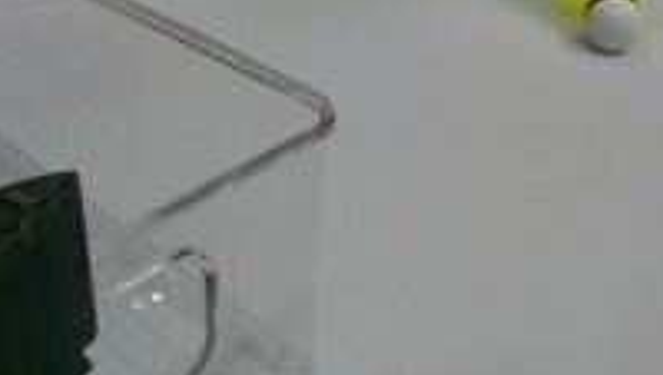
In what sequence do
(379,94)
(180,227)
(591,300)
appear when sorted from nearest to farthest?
1. (180,227)
2. (591,300)
3. (379,94)

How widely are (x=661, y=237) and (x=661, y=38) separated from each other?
0.598 feet

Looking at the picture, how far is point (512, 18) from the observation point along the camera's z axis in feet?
1.264

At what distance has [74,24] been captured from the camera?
0.194 m

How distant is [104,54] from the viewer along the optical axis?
19.1cm

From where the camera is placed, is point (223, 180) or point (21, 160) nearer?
point (223, 180)

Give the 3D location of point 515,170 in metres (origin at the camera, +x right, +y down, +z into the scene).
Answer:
(0.069, -0.006, 0.267)

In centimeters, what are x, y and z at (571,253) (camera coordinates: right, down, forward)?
(7.8, 2.2, 23.0)

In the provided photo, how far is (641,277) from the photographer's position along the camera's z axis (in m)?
0.222

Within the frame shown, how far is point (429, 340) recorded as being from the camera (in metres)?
0.198

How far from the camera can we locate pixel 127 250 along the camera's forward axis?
0.102 m

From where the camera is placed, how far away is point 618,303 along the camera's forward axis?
212 millimetres

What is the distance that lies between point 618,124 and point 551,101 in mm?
30

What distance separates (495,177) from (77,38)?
149mm

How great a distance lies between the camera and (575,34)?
0.373 metres

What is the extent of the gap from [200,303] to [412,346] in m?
0.085

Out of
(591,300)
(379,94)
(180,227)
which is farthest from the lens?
(379,94)

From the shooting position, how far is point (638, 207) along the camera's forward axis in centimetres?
25.1

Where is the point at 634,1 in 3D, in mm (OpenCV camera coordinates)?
(151, -93, 347)

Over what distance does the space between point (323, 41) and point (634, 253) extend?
7.16 inches

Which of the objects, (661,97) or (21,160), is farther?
(661,97)

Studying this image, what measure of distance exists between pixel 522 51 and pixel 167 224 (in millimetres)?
278

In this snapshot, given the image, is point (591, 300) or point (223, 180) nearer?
point (223, 180)
